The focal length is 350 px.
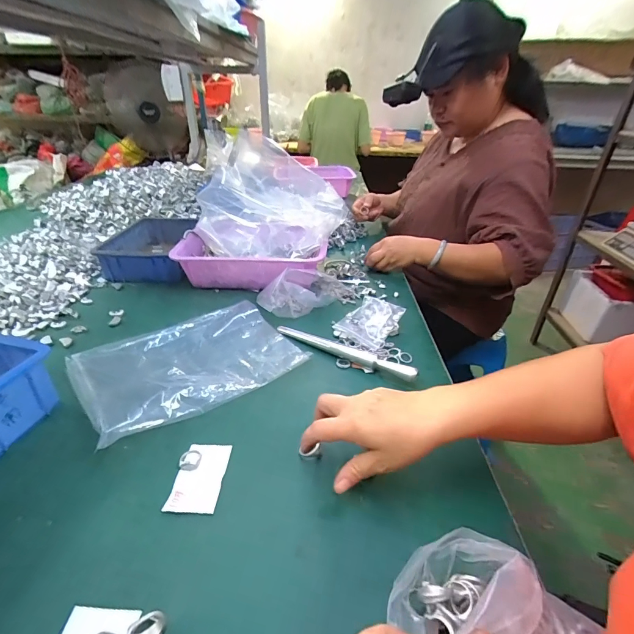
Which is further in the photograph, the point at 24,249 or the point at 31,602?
the point at 24,249

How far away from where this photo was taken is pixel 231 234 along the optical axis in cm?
76.4

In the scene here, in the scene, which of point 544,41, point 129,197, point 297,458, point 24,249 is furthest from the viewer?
point 544,41

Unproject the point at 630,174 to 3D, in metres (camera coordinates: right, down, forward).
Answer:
(1.866, -0.846, 2.112)

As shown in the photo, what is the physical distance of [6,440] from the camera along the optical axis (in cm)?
39.6

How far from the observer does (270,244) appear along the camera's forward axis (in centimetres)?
78.9

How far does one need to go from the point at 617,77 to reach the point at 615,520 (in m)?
1.922

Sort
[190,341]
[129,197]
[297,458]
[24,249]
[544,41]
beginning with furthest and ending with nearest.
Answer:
[544,41] > [129,197] > [24,249] > [190,341] > [297,458]

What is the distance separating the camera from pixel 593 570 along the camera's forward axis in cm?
93.2

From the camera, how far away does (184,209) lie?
1.161 m

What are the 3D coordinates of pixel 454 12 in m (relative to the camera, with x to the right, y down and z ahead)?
(0.250, -0.554, 0.645)

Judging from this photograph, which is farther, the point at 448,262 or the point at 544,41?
the point at 544,41

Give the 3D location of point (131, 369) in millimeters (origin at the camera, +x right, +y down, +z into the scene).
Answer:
(-265, 74, 505)

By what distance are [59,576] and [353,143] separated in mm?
2485

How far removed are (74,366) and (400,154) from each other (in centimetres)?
226.7

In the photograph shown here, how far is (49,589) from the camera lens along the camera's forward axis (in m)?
0.286

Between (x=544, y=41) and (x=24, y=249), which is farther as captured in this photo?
(x=544, y=41)

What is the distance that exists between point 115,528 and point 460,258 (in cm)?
69.8

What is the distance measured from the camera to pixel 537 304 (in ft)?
6.491

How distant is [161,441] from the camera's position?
0.413 m

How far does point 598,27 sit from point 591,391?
196.4 centimetres

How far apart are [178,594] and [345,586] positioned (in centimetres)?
13.5

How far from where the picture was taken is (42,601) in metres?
0.280
